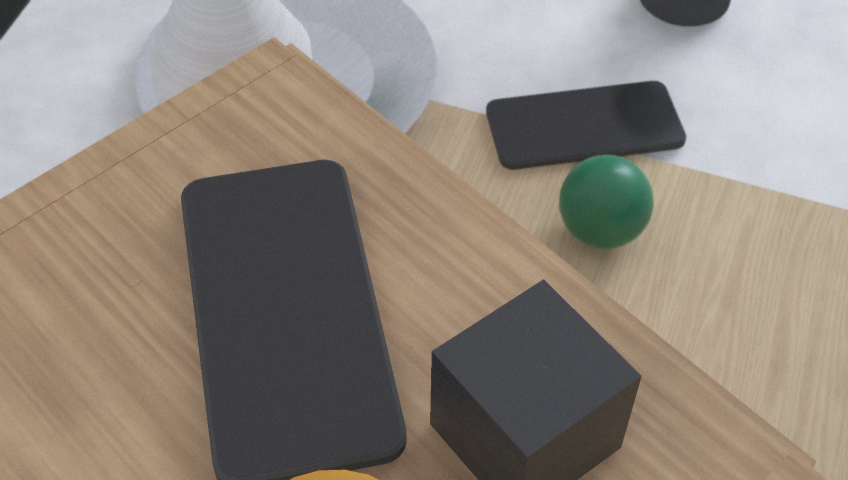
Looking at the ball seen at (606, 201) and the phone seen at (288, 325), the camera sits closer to the phone.
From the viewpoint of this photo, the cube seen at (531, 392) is 39.0 cm away.
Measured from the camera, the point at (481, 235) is 49.3 cm away.
